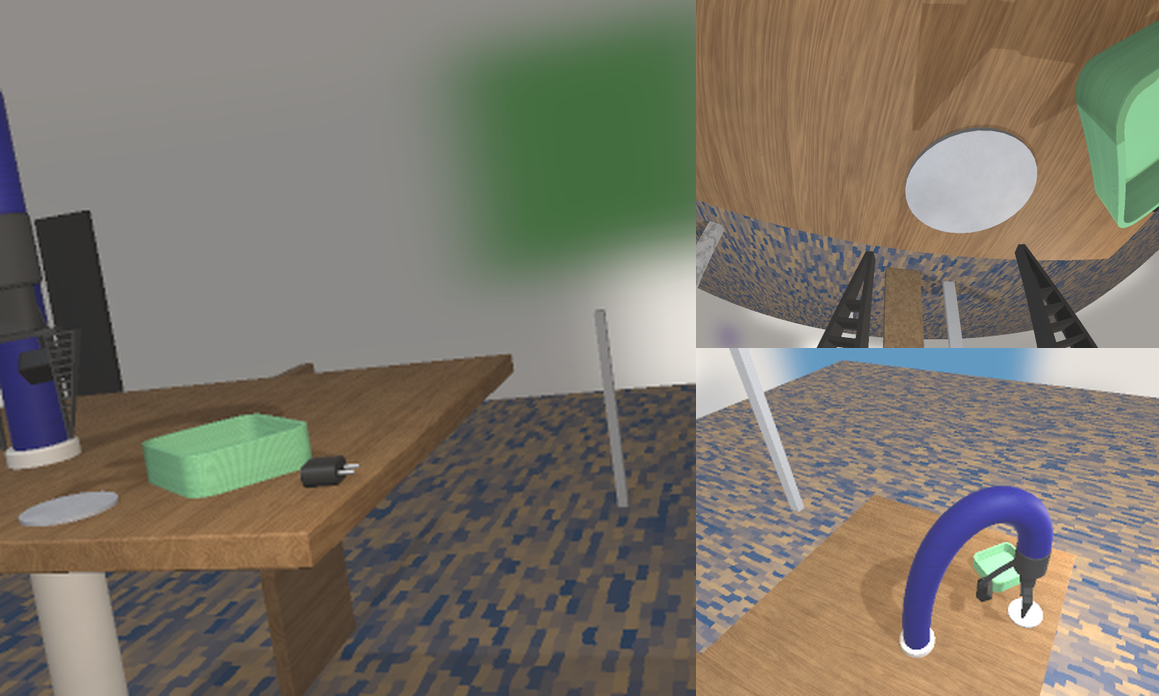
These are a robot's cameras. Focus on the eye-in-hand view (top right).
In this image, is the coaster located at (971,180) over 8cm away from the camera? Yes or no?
Yes.

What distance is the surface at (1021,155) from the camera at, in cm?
14cm.

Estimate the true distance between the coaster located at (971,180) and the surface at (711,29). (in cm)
19cm.

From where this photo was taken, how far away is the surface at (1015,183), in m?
0.16m.

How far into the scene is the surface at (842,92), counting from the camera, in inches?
5in.

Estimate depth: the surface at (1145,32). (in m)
0.09m.

